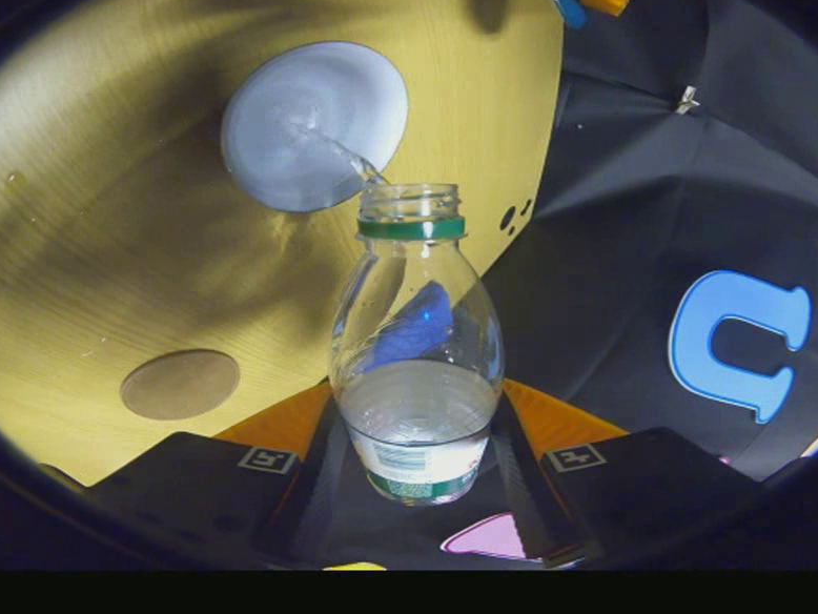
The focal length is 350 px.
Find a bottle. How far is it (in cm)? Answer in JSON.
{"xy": [418, 366], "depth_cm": 10.0}
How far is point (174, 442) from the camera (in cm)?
7.0
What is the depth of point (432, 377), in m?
0.100
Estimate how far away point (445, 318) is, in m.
0.100
